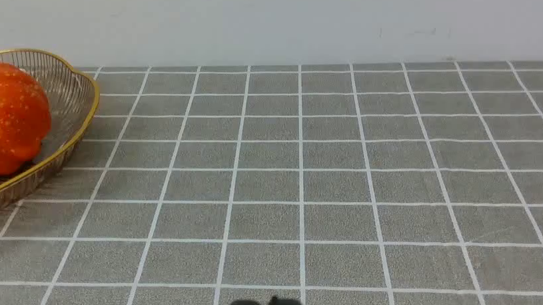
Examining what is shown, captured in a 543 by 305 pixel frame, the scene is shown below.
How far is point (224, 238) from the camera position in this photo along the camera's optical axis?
371 mm

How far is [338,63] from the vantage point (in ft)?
1.923

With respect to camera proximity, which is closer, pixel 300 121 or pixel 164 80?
pixel 300 121

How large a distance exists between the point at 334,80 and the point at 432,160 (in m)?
0.145

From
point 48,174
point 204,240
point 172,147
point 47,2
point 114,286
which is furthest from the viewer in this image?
point 47,2

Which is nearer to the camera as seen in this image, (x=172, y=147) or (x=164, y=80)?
(x=172, y=147)

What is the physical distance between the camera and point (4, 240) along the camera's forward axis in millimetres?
374

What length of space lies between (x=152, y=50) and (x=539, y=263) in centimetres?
39.6

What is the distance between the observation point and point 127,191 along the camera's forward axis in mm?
415

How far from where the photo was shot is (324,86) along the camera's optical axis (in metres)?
0.547

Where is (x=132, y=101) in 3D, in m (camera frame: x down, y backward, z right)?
(-0.045, -0.531, -0.122)

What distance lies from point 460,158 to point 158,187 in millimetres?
216

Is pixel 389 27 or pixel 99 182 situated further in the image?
pixel 389 27

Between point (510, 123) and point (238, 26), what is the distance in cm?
25.4

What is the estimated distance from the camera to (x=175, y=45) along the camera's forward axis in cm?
58.7

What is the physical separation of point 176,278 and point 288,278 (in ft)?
0.211

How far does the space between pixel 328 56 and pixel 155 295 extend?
1.086ft

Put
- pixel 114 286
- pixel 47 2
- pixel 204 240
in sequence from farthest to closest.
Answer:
pixel 47 2 → pixel 204 240 → pixel 114 286

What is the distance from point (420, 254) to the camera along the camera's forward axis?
35.7 cm

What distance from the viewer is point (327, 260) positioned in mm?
354

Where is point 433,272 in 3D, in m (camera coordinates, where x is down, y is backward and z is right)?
(0.068, -0.345, 0.092)

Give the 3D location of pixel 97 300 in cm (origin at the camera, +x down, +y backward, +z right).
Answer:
(8.2, -33.0, -9.7)

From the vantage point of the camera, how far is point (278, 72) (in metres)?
0.571
